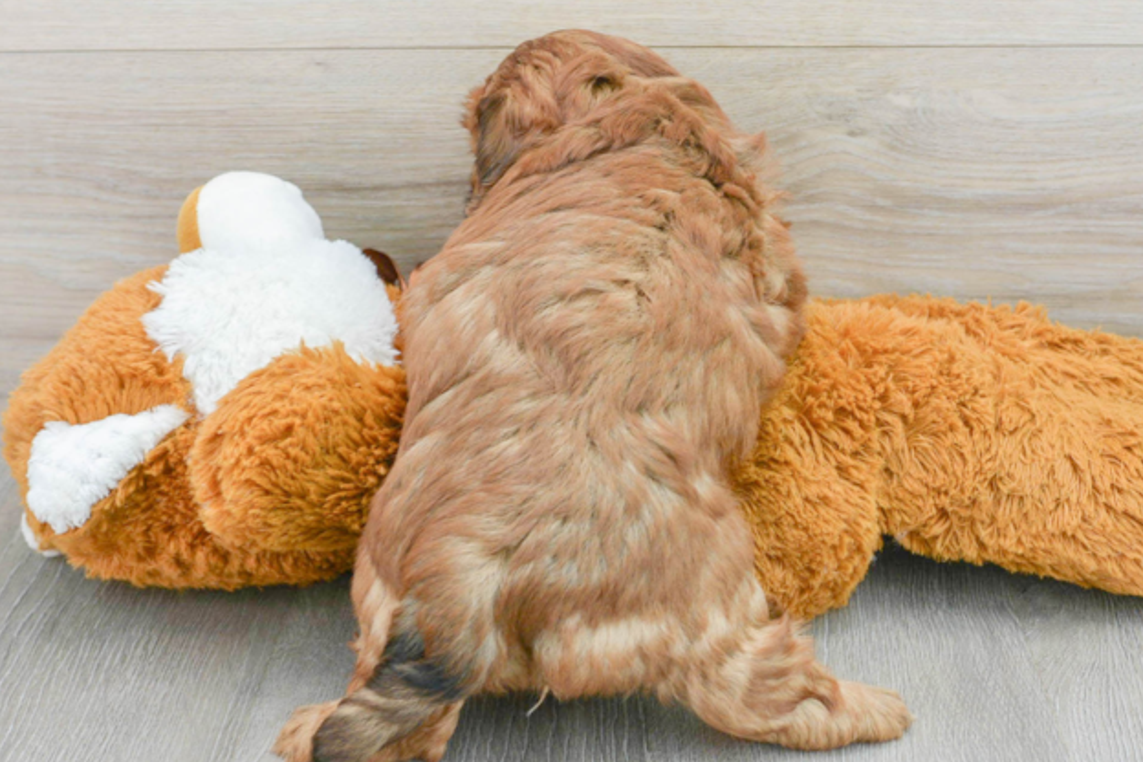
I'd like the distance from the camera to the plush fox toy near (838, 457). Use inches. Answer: That's 28.3 inches.
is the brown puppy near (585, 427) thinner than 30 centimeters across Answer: yes
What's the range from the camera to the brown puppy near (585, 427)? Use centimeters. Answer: The depth is 60.6 centimeters.
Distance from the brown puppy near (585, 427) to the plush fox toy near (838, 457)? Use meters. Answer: Best guess: 0.157 meters.
